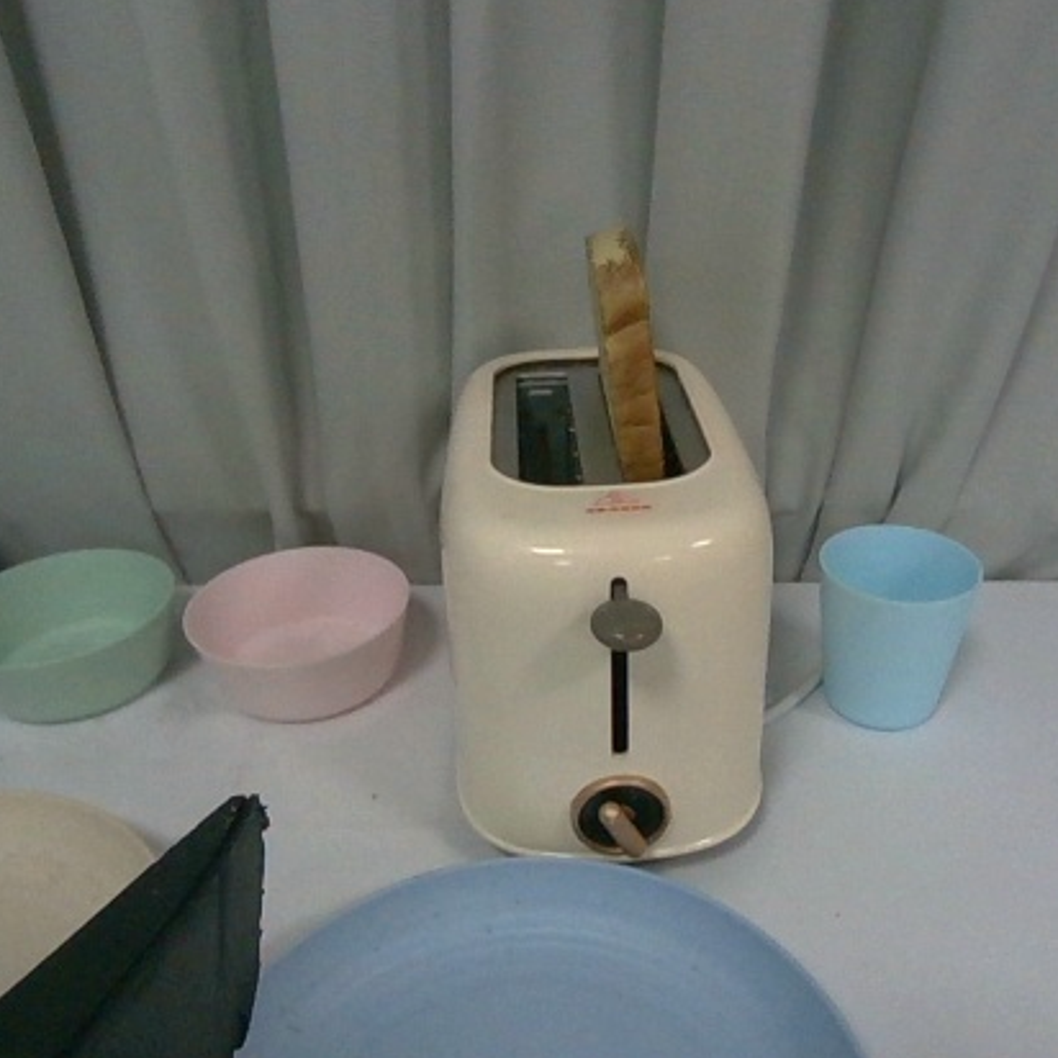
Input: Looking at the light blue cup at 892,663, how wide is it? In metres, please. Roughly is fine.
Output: about 0.06 metres
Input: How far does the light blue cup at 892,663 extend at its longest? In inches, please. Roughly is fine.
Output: about 4 inches
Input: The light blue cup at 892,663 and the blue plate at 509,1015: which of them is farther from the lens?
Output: the light blue cup
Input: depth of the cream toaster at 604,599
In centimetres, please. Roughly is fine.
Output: about 36 centimetres
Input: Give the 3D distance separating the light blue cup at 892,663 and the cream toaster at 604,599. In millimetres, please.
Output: about 191 millimetres
